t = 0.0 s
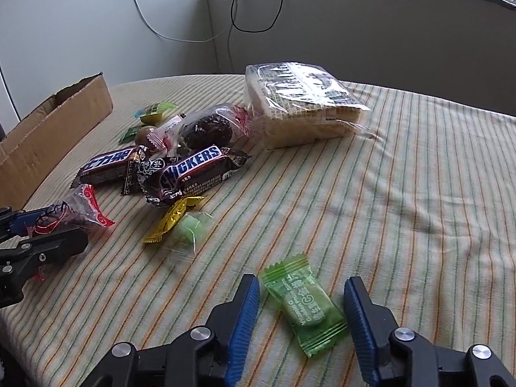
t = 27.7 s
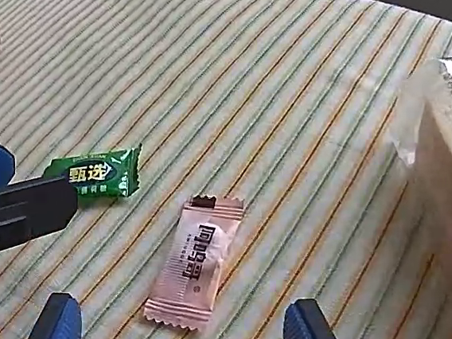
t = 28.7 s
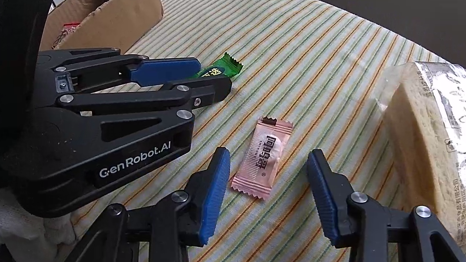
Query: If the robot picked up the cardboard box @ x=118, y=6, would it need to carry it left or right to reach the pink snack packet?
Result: right
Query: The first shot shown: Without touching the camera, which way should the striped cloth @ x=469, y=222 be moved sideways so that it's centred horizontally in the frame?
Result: left
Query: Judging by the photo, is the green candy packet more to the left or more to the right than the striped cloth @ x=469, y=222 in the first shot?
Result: left
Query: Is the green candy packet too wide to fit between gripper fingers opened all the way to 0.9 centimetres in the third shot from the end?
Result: yes
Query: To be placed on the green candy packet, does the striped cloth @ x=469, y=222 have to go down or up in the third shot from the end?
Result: down
